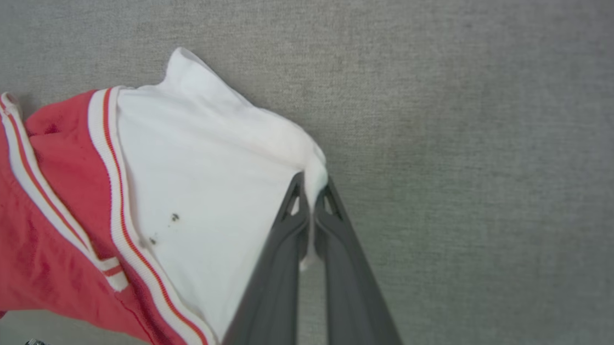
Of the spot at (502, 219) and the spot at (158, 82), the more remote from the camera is the spot at (158, 82).
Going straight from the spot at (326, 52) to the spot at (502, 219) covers 117 millimeters.
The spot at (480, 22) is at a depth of 122 millimeters.
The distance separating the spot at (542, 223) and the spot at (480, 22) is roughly 98 millimeters.
